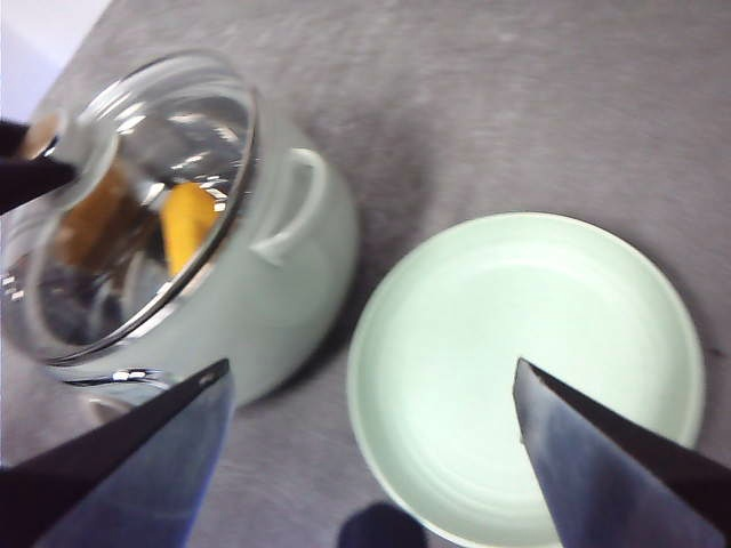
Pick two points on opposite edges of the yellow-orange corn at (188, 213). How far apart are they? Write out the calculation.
Actual size ≈ 5.9 cm
Endpoints: (164, 249), (204, 190)
Apparent size = √((204 − 164)² + (249 − 190)²) = 71 px
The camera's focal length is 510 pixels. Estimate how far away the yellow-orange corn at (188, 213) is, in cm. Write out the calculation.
Depth = focal length × actual size ÷ apparent size = 510 × 5.9 ÷ 71 = 42.4 cm
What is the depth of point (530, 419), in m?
0.103
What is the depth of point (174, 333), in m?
0.294
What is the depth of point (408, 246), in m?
0.403
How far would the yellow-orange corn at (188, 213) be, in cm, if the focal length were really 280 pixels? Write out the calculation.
Depth = focal length × actual size ÷ apparent size = 280 × 5.9 ÷ 71 = 23.3 cm
